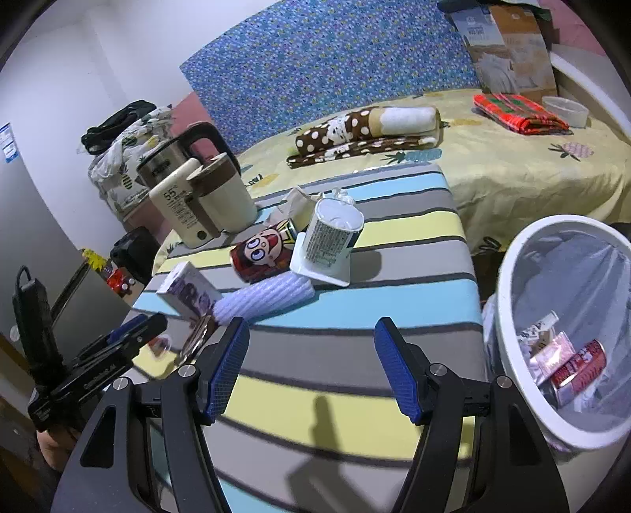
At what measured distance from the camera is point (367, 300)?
21.4 cm

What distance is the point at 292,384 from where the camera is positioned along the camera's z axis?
0.598 ft

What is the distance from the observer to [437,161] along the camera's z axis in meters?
0.475

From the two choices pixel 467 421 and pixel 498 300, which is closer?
pixel 467 421

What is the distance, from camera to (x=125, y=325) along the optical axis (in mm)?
210

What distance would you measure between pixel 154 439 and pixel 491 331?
349 millimetres

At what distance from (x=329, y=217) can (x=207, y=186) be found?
0.261m

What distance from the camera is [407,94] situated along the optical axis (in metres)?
1.005

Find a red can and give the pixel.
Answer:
(577,367)

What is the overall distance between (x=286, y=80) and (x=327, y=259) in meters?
1.355

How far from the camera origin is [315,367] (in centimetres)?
18.7

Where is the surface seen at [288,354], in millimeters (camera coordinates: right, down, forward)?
(-18, 82, 207)

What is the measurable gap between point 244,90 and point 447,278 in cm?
152.0

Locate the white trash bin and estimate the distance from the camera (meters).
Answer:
(512, 252), 0.165 meters

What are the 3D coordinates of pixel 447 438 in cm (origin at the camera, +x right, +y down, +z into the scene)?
(3.8, 4.7, 4.5)

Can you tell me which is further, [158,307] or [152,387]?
[158,307]

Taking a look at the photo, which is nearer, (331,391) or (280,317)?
(331,391)

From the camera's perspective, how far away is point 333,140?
684mm

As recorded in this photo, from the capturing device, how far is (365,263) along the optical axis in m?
0.248
